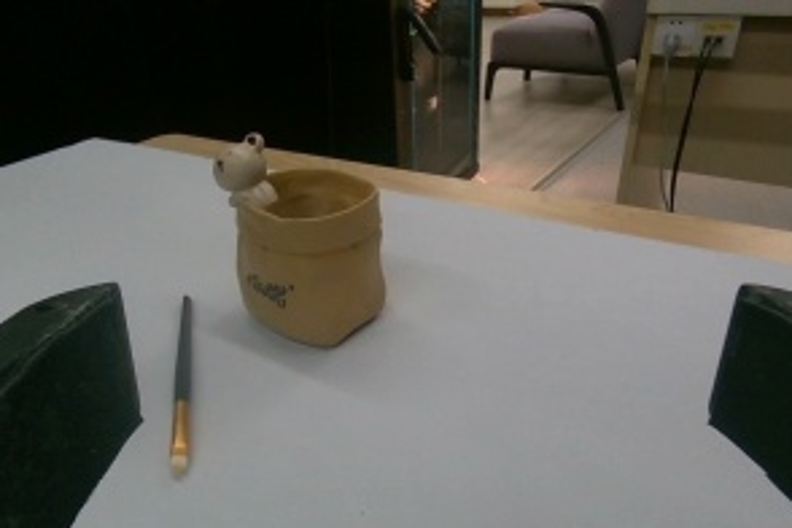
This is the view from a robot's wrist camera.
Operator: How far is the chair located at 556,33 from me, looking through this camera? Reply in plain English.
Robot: The distance between the lens and the chair located at 556,33 is 302 cm.
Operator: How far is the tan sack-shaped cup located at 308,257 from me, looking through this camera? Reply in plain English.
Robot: The distance between the lens and the tan sack-shaped cup located at 308,257 is 29 cm.
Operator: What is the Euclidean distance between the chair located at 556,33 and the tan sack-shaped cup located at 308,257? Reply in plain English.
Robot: The 3D distance between the chair located at 556,33 and the tan sack-shaped cup located at 308,257 comes to 322 cm.
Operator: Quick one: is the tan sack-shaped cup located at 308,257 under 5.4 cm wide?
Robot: No
